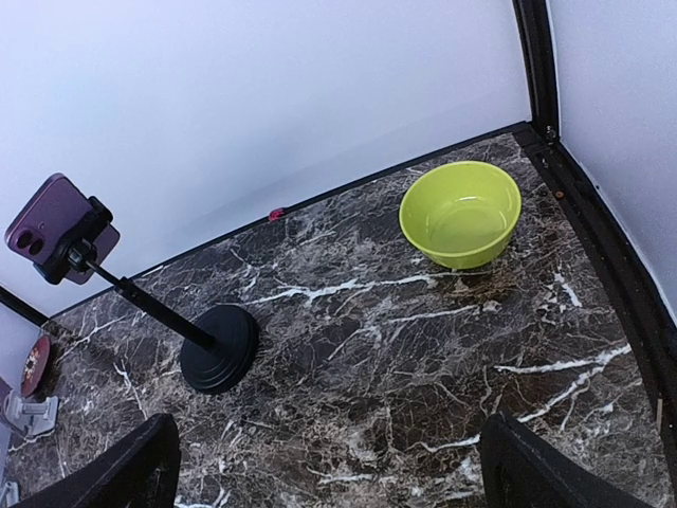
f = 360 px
### Which has the lower depth value, the point at column 131, row 224 or the point at column 272, row 144?
the point at column 272, row 144

### By how much does the camera's distance to the point at column 388, row 44 exceed its distance to the point at column 488, row 358, in m? Roughly is fine.
0.08 m

### Compare the point at column 101, row 212 with the point at column 504, row 452: which one is closer to the camera?
the point at column 504, row 452

### camera to the point at column 334, row 401 distance pls
Measure in m. Roughly is fine.
0.31 m

### How far apart are the point at column 504, row 452 and the point at column 272, row 144 in real space, point to point, in m? Roughly is fine.
0.43 m

### Let me check the distance from the point at column 131, row 224 to the point at column 334, row 401. Measure in m. Roughly is fine.
0.45 m

